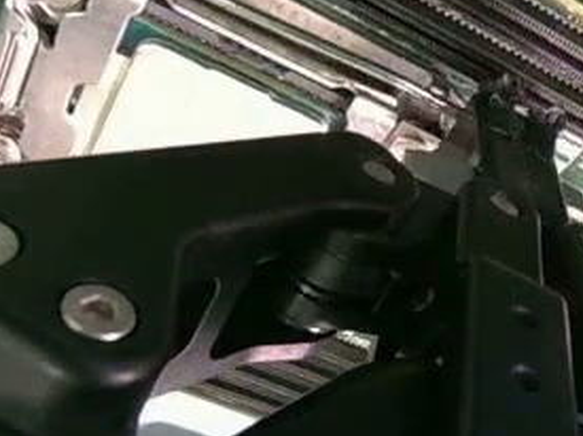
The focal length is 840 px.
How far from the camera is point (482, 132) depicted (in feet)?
0.469

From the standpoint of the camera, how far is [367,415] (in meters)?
0.080

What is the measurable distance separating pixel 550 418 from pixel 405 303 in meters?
0.036

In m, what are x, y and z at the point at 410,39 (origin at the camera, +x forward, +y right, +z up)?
(0.148, 0.021, 0.032)

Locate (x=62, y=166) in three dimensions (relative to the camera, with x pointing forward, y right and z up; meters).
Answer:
(0.090, -0.023, 0.005)

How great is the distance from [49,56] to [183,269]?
0.084 metres

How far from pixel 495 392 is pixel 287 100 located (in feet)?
0.302

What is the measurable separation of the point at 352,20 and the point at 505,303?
75mm

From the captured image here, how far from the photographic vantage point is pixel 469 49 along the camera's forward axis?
0.147 metres

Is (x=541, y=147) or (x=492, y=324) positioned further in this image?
(x=541, y=147)

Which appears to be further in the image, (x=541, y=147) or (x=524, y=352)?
(x=541, y=147)

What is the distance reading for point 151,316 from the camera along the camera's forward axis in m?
0.078

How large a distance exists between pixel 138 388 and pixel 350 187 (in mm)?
43

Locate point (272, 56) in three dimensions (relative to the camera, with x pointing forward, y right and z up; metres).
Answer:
(0.156, -0.003, 0.030)

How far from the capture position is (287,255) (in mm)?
106

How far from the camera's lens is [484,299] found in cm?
9.0

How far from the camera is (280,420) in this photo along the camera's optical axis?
77 mm

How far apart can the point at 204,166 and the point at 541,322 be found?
1.66 inches

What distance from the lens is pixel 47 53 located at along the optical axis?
159 millimetres

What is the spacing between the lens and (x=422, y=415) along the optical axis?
0.082 m
